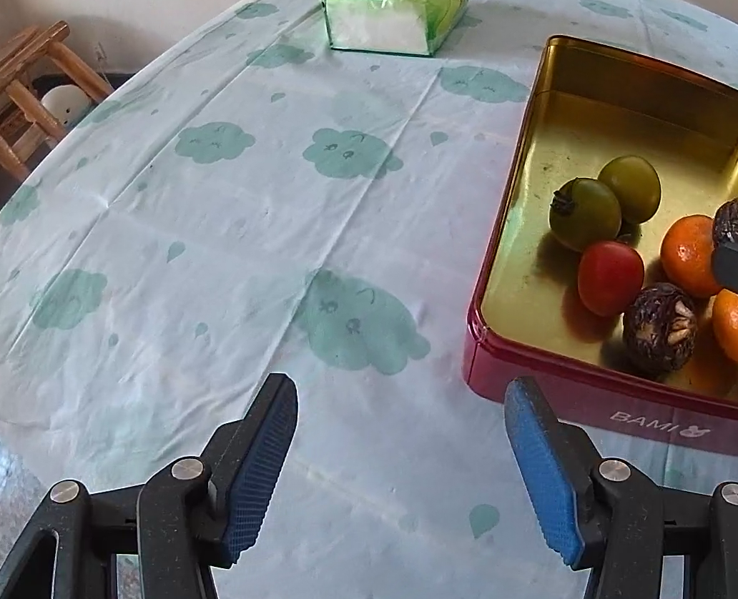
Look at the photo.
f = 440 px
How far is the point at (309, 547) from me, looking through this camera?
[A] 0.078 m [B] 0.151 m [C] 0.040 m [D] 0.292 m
[B]
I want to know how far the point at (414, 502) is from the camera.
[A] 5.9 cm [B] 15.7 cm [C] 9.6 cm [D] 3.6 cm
[B]
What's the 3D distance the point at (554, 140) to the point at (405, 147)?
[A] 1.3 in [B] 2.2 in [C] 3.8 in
[C]
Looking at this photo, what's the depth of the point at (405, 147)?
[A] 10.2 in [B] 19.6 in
[A]
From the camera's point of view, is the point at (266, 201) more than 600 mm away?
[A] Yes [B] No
[B]
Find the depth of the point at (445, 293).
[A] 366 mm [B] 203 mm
[B]
